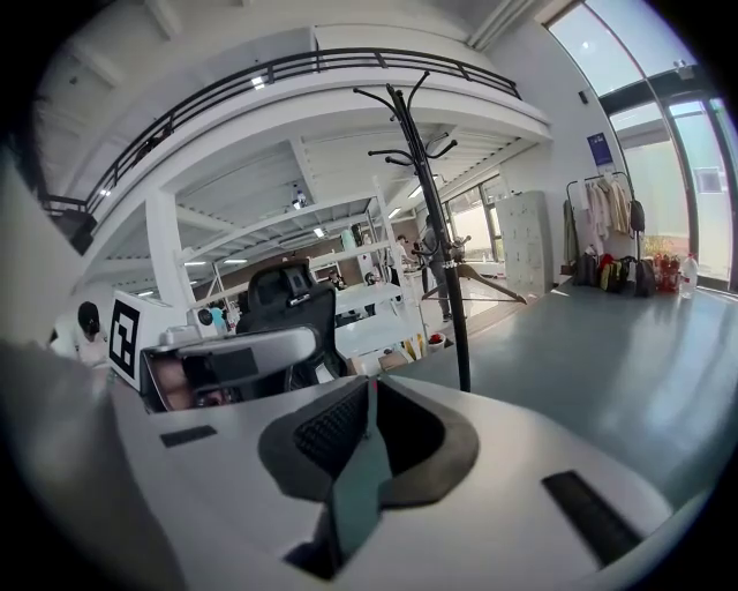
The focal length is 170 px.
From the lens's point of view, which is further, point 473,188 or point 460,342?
point 473,188

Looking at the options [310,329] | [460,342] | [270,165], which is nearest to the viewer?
[310,329]

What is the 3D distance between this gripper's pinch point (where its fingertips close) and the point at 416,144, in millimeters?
699

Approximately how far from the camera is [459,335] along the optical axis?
648 millimetres

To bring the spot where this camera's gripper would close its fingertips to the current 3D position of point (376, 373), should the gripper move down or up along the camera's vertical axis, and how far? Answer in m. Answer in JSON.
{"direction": "down", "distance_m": 0.791}

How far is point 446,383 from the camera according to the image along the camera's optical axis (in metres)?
1.221

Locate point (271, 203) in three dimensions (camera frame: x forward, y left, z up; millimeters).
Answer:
(2863, 1904, 1691)

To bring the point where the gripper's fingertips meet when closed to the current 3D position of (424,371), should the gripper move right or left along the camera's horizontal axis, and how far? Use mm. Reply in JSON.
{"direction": "right", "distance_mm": 489}

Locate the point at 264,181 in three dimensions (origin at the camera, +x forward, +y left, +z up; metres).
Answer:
(2.102, 1.584, 1.642)

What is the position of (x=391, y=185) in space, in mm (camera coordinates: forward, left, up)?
(3567, -462, 2415)

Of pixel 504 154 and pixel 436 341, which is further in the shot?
pixel 504 154

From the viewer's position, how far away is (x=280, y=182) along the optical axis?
7.561 feet

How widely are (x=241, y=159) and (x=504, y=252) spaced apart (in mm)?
4673

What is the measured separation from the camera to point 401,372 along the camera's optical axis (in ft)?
5.001

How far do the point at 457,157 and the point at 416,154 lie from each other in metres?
3.661

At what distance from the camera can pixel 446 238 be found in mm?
564

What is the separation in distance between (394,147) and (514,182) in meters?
2.560

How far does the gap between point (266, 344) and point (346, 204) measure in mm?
1594

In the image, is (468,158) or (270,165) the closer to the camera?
(270,165)

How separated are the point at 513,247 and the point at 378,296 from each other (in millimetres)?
3220

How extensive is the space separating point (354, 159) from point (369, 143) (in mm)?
417

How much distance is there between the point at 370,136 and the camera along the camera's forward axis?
185.5 cm

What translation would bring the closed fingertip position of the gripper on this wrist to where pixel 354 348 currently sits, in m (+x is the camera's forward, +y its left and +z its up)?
(1.423, 0.142, -0.454)

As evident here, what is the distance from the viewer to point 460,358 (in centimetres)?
68.4

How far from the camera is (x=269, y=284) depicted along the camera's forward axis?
2.156ft

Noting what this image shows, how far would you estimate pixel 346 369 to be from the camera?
1009 mm

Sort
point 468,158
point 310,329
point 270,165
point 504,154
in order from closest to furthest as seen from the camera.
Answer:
point 310,329
point 270,165
point 504,154
point 468,158
